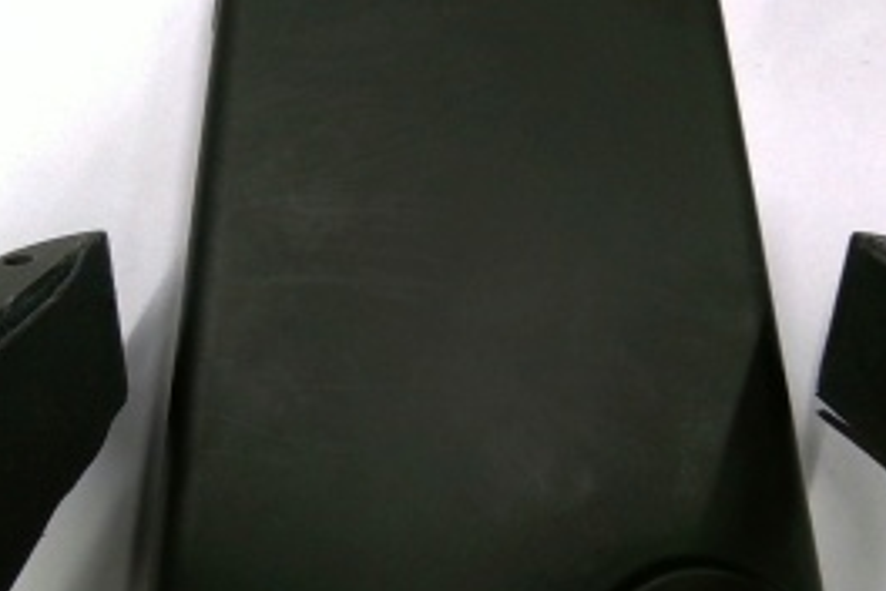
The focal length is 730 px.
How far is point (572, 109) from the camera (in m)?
0.105
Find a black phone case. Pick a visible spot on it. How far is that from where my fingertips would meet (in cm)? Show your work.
Where the fingertips would meet: at (488, 307), depth ≈ 11.4 cm
Black phone case: at (488, 481), depth ≈ 8.6 cm
Ahead = object depth - fingertip depth = 8.6 - 11.4 = -2.8 cm
Right of the fingertips ≈ -0.2 cm
Down from the fingertips ≈ 1.9 cm
Distance = sqrt(ahead^2 + right^2 + down^2) = sqrt((-2.8)^2 + (-0.2)^2 + 1.9^2) = 3.4 cm
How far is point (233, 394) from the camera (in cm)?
8.8
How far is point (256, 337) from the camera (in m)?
0.090
